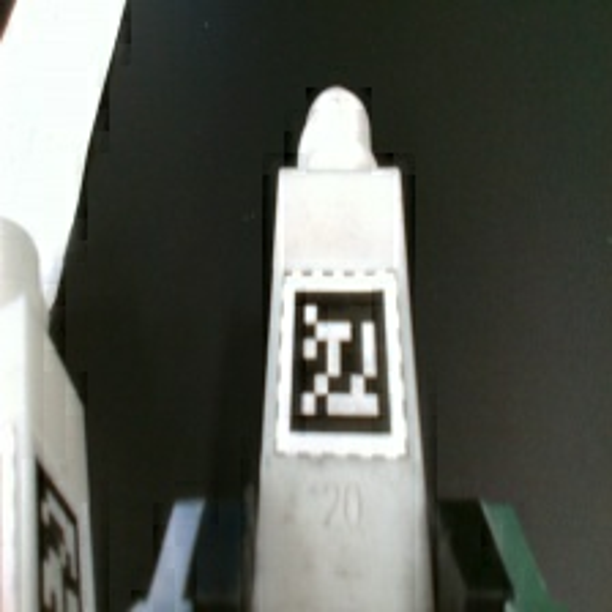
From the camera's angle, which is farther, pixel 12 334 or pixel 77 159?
pixel 77 159

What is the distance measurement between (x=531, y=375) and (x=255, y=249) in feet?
0.285

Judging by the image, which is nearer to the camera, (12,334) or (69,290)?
(12,334)

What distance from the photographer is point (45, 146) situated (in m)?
0.160

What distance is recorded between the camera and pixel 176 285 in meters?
0.138

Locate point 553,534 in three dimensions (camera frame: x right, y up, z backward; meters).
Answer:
(0.062, -0.033, -0.110)

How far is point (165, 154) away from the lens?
0.519ft

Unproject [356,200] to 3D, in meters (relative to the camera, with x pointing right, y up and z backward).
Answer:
(0.010, 0.012, -0.095)

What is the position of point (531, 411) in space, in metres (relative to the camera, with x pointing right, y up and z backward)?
(0.062, -0.017, -0.122)

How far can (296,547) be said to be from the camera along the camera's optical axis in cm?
7.3

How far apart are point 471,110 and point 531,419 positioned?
7.4cm

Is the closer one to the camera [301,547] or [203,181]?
[301,547]

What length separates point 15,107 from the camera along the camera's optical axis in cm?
16.7

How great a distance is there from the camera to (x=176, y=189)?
0.499 feet

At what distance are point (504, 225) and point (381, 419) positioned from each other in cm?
9.0

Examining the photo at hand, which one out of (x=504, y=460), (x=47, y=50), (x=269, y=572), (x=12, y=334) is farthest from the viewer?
(x=47, y=50)

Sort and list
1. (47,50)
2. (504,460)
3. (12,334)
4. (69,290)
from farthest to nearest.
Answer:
(47,50), (69,290), (504,460), (12,334)

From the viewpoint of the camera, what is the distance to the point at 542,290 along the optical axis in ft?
0.447

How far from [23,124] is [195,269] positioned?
0.270ft

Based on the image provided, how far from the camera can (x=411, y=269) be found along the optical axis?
13.9 centimetres

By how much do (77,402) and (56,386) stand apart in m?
0.014

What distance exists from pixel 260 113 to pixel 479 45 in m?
0.092

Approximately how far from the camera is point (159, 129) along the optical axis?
163 mm
